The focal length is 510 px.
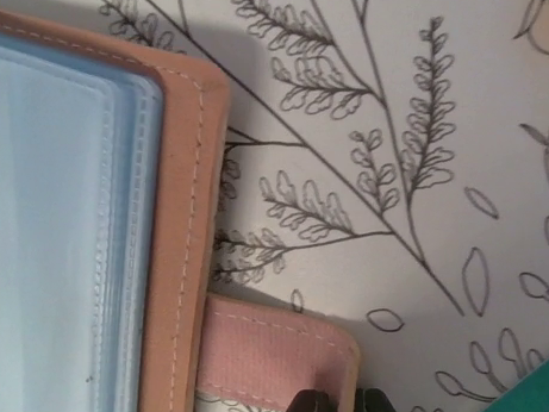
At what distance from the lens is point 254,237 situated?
9.3 centimetres

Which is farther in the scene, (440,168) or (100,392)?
(100,392)

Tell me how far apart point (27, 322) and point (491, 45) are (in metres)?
0.097

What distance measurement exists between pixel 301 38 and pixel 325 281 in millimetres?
40

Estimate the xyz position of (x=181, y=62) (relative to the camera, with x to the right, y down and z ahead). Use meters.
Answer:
(-0.014, -0.023, 0.085)

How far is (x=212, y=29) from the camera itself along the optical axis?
0.087 m

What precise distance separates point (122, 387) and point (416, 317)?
5.9 centimetres

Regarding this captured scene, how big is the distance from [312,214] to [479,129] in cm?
3.0

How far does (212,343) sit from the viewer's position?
9.9 cm

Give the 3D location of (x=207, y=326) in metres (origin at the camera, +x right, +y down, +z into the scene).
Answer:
(-0.012, 0.023, 0.098)

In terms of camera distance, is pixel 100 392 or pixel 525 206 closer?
pixel 525 206

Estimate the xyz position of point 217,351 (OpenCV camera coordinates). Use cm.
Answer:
(-1.1, 2.8, 9.9)

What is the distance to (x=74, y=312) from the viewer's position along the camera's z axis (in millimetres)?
99

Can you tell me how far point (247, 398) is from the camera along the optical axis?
0.101m

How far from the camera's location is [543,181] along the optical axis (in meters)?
0.072

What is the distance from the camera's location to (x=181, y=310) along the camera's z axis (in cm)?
9.5

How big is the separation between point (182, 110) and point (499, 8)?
4.9 centimetres

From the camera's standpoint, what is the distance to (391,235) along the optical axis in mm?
83

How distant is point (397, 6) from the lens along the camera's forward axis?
74 mm
